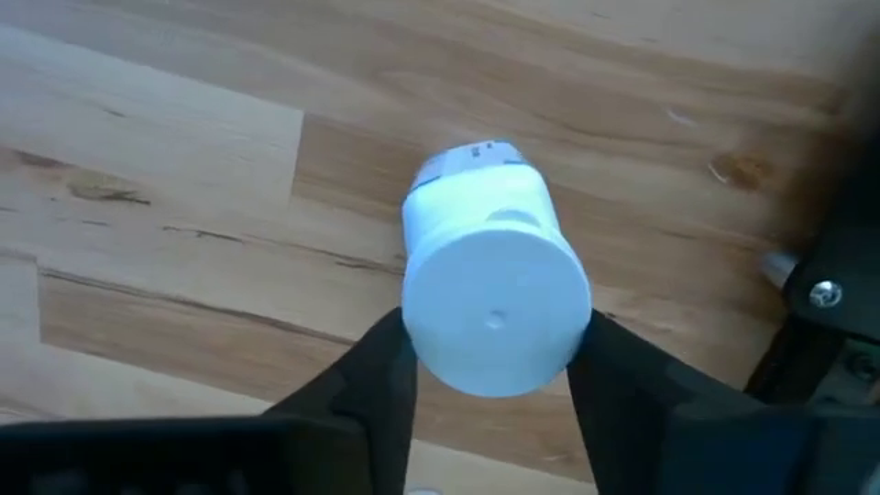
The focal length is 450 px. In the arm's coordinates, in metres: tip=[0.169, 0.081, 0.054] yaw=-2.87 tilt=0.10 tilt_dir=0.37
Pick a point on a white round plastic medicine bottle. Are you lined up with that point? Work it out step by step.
White round plastic medicine bottle: pixel (495, 290)
Where the gripper would land: (492, 324)
Offset right in the picture ≈ 0.000 m
Offset up in the picture ≈ 0.016 m
Picture right, in the arm's axes = (cos(yaw), sin(yaw)) = (cos(-2.87), sin(-2.87)) = (-0.963, -0.268)
Picture up, in the arm's axes = (-sin(yaw), cos(yaw)) = (0.268, -0.963)
Move = offset right · picture right + offset up · picture up = 0.000 · (-0.963, -0.268) + 0.016 · (0.268, -0.963) = (0.004, -0.015) m
Goal = tip + move = (0.169, 0.081) + (0.004, -0.015) = (0.173, 0.066) m
Distance to move = √(0.004² + (-0.015)²) = 0.016 m
Lined up (within 0.02 m)? 0.016 < 0.02, so yes
